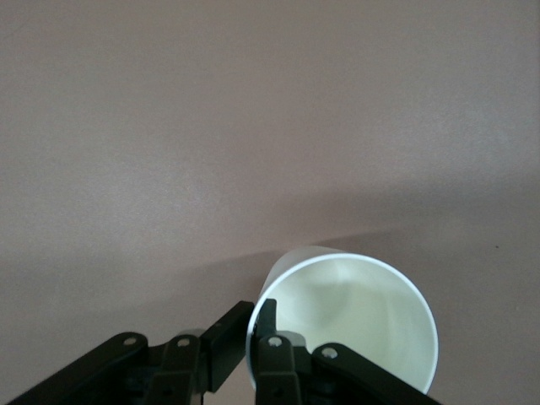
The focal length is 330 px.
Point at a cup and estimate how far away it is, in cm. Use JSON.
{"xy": [336, 295], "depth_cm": 20.5}
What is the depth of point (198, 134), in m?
0.243
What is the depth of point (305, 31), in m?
0.243
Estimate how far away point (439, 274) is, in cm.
24.5
